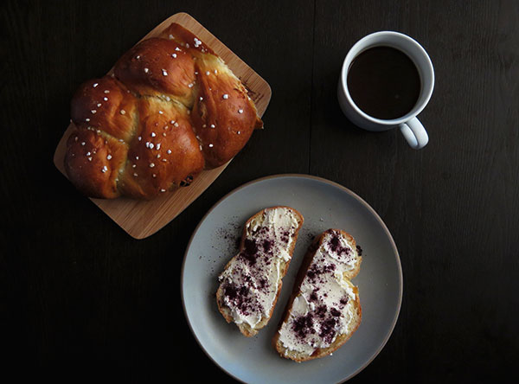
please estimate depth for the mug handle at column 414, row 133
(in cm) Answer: 57.2 centimetres.
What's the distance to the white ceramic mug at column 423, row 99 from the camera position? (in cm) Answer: Roughly 57.3 centimetres.
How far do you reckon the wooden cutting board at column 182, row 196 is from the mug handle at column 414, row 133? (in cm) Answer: 23.4 centimetres
